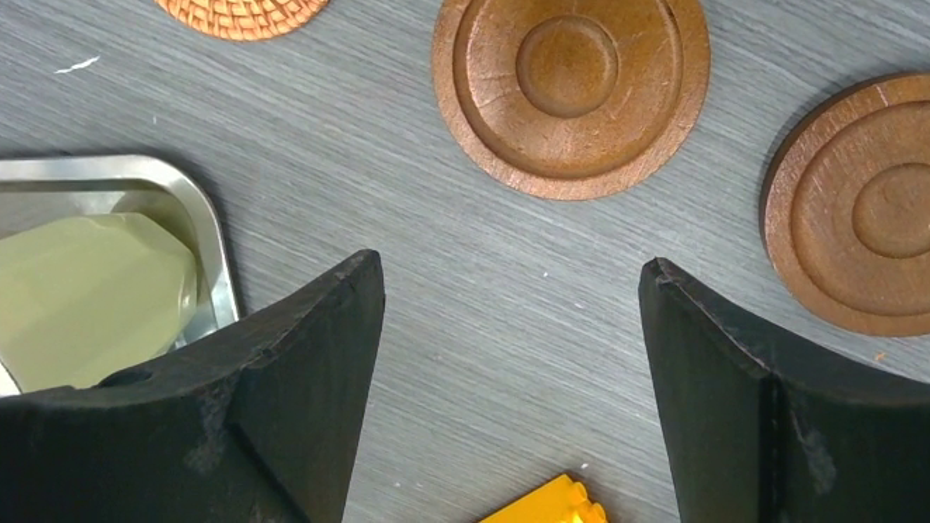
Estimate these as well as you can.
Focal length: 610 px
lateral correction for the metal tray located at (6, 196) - left 256 millimeters
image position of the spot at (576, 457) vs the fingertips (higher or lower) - lower
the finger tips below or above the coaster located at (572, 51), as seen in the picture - below
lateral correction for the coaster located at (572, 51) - right 23 millimeters
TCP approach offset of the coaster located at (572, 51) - 116 millimeters
